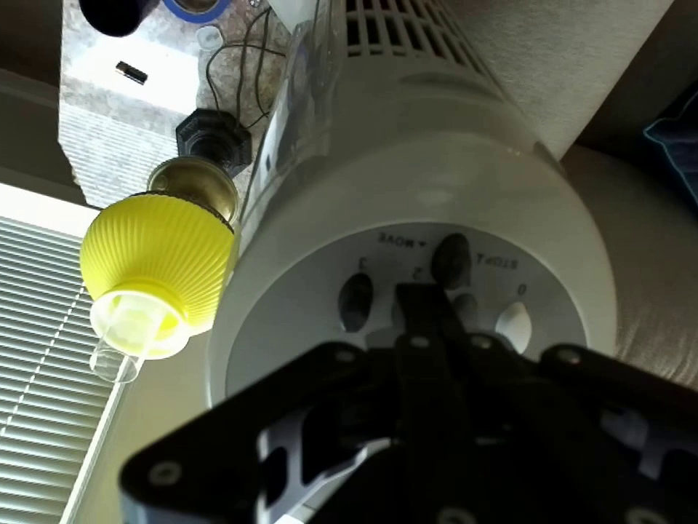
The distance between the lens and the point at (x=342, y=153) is 149 mm.
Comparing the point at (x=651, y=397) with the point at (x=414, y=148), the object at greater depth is the point at (x=414, y=148).
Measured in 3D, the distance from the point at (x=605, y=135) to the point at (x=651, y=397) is 1053 mm.
